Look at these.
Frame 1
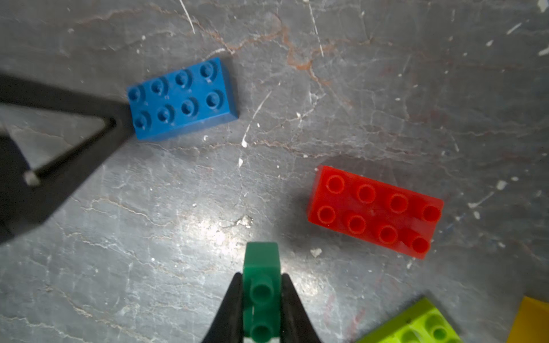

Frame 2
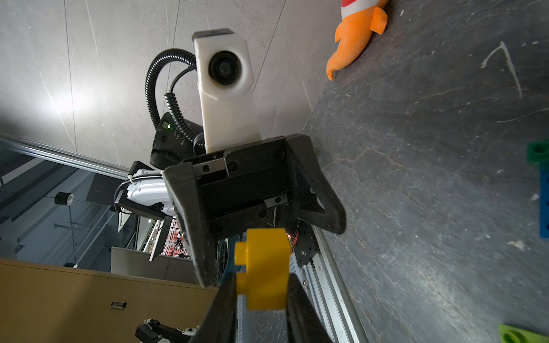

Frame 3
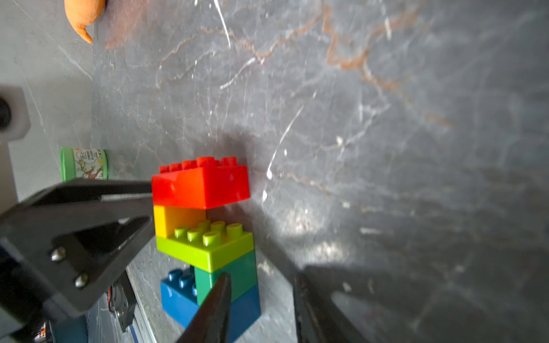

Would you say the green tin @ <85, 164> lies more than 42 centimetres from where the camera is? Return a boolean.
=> False
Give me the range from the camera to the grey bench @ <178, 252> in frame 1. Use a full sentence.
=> The distance between the lens and the grey bench @ <178, 252> in frame 1 is 13.8 centimetres.
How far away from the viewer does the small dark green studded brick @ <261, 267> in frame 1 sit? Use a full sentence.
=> By my estimate, the small dark green studded brick @ <261, 267> in frame 1 is 8.0 centimetres from the camera.
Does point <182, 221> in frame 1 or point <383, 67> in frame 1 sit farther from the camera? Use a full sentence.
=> Between point <182, 221> in frame 1 and point <383, 67> in frame 1, the one lying at greater depth is point <182, 221> in frame 1.
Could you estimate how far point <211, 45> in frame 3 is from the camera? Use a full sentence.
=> The camera is separated from point <211, 45> in frame 3 by 12.9 centimetres.
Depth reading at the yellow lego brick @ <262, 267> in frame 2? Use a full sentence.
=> The z-distance from the camera to the yellow lego brick @ <262, 267> in frame 2 is 8.8 centimetres.
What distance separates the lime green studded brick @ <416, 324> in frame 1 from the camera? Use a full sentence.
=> The depth of the lime green studded brick @ <416, 324> in frame 1 is 11.2 centimetres.
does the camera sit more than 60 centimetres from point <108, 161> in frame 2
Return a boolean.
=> True
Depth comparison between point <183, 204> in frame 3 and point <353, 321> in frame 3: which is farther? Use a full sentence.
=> Between point <183, 204> in frame 3 and point <353, 321> in frame 3, the greater distance from the camera belongs to point <183, 204> in frame 3.
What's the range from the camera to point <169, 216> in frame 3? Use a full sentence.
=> Seen from the camera, point <169, 216> in frame 3 lies at a depth of 12.0 centimetres.
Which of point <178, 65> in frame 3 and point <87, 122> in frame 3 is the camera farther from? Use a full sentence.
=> When point <178, 65> in frame 3 and point <87, 122> in frame 3 are compared by camera distance, the farther is point <87, 122> in frame 3.
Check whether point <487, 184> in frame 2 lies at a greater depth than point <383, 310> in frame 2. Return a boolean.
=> False
